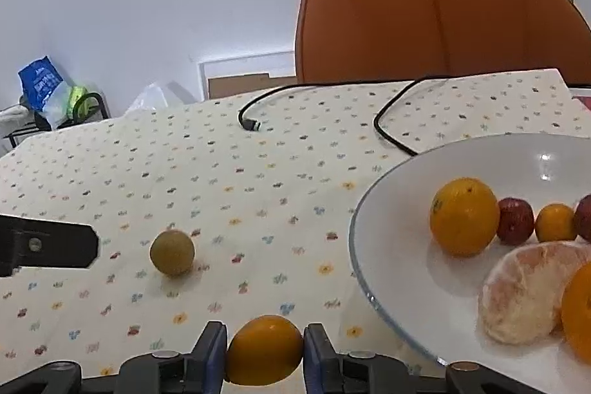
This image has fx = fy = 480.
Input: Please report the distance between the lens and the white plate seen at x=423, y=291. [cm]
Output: Somewhere near 20.8 centimeters.
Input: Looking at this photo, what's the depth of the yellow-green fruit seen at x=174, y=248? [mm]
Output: The depth is 263 millimeters.
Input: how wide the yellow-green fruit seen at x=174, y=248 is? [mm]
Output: I'd say 25 millimeters.
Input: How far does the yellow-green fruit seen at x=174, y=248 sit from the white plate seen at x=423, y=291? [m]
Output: Roughly 0.135 meters in a straight line.
